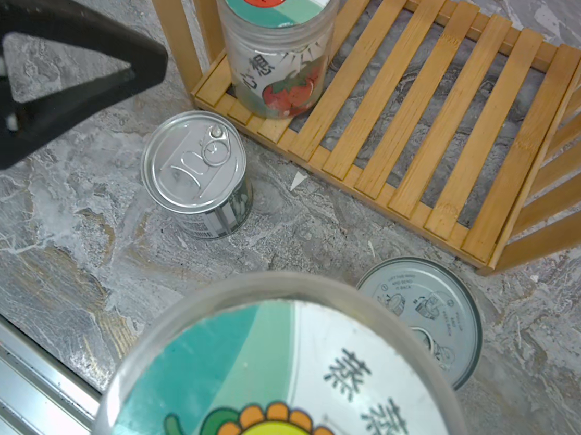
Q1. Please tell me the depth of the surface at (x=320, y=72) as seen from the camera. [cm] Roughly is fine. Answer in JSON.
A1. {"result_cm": 28}

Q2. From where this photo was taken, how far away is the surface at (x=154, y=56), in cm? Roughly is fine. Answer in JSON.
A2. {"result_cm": 16}

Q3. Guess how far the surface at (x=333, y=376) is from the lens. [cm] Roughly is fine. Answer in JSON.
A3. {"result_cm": 8}

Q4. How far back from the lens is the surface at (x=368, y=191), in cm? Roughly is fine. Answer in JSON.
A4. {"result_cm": 29}

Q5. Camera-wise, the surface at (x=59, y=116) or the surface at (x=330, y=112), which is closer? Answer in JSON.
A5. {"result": "surface at (x=59, y=116)"}

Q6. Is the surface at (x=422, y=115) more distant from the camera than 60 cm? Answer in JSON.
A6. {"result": false}

